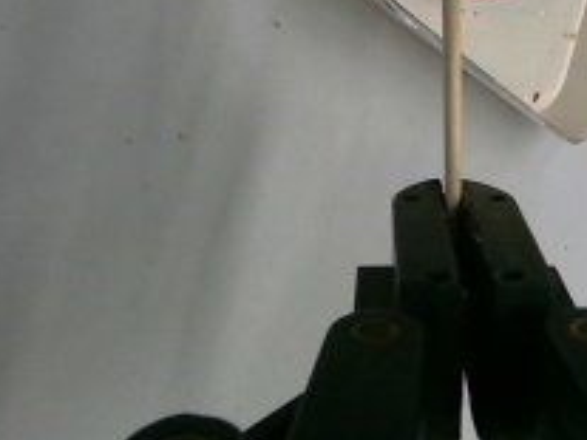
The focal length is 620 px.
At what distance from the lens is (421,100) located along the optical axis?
0.530 ft

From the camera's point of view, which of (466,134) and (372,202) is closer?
(372,202)

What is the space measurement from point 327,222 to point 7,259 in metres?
0.069

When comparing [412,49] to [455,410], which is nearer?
[455,410]

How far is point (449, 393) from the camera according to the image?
75 millimetres

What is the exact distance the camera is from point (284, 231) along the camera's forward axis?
14.0 centimetres

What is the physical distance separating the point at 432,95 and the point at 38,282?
0.106 metres

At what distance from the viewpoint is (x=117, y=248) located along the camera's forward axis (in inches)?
4.52

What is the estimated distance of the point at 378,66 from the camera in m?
0.148

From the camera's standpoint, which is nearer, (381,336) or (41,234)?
(381,336)

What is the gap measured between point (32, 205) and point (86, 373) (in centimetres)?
3.2

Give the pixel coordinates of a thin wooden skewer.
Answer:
(452, 38)

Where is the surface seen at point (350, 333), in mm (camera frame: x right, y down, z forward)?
(6, 12, 68)

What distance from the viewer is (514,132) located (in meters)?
0.198

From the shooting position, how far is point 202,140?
0.397 ft

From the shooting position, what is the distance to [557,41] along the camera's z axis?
0.198 m

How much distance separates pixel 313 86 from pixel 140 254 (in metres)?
0.051

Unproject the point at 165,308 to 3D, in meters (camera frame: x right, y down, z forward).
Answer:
(-0.024, 0.017, 0.124)
